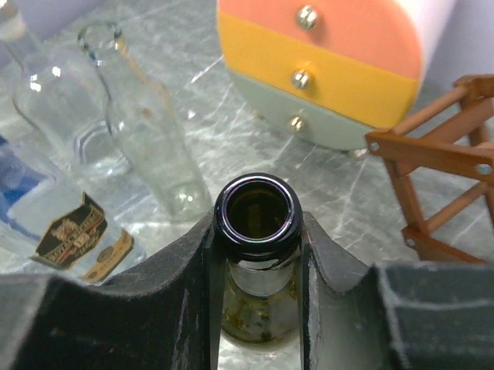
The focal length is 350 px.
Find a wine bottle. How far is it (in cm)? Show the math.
Location: (16, 199)
Edges: (7, 249), (47, 158)
Apparent size = √((47 − 7)² + (249 − 158)²) = 99 px
True size ≈ 7.0 cm
Depth = focal length × true size / apparent size = 350 × 7.0 / 99 = 24.7 cm
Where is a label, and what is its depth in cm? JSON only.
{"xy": [73, 234], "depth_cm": 29.2}
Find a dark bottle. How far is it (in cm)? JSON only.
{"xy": [256, 220], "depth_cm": 13.3}
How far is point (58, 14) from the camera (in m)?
0.626
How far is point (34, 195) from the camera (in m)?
0.249
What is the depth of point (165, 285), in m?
0.070
